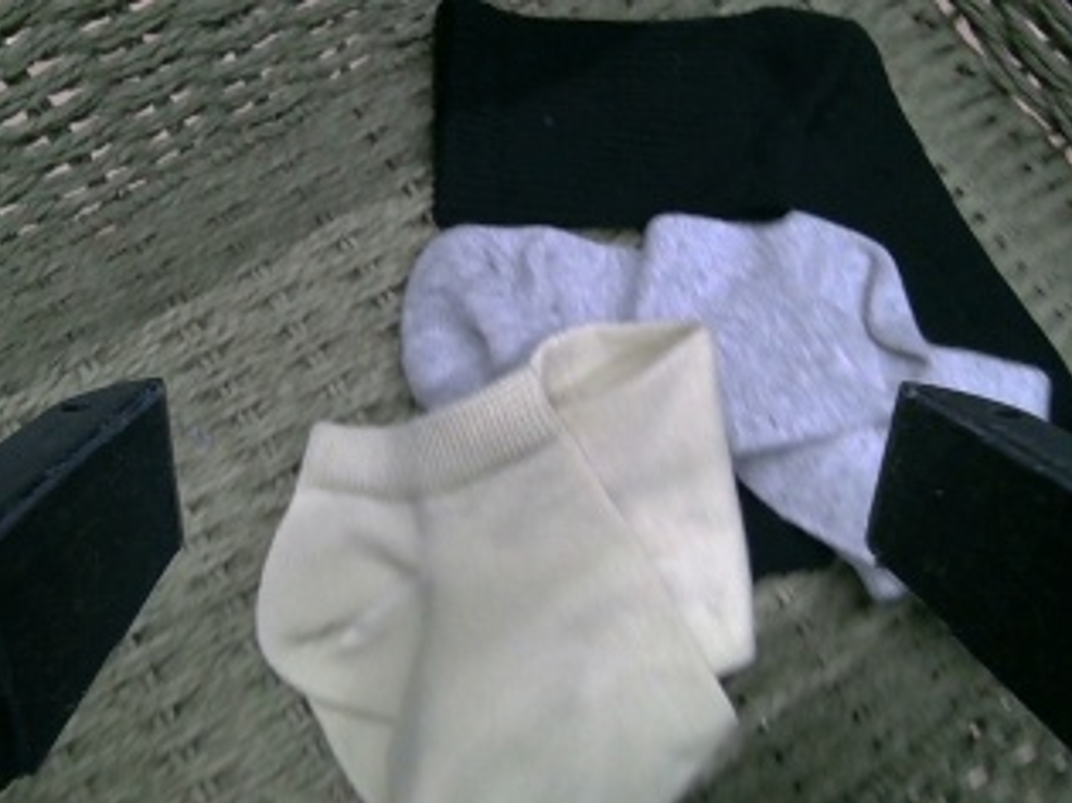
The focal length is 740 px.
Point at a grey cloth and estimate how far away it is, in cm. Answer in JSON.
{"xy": [787, 280], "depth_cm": 20.4}
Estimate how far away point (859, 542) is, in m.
0.19
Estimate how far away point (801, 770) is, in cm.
19.1
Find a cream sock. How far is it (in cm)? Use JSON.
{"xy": [515, 522], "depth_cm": 16.5}
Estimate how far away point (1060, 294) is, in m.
0.23
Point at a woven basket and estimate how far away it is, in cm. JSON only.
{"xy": [90, 192], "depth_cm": 20.6}
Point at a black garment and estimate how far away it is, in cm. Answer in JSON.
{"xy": [726, 117], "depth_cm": 22.7}
